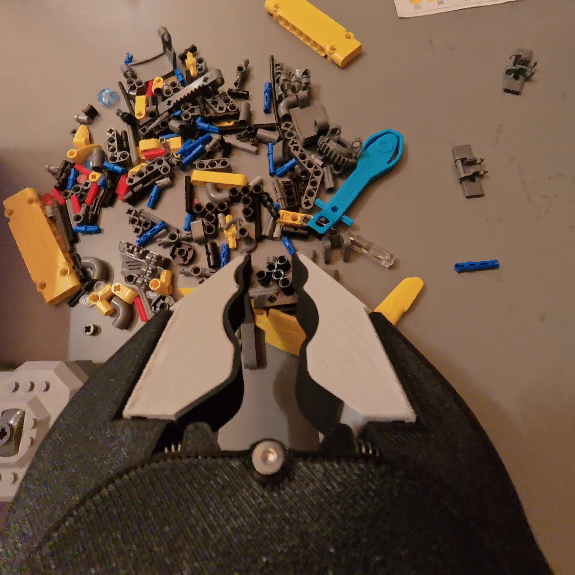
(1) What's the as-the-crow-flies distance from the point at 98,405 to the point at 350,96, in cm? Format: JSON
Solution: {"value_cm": 24.1}
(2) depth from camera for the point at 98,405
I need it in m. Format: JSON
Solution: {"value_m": 0.063}
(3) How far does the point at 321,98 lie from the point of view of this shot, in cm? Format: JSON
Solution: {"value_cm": 20.6}
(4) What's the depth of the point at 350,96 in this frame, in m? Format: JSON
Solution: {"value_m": 0.206}
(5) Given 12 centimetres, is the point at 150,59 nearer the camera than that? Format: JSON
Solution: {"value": false}
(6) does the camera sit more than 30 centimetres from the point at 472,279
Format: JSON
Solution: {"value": false}
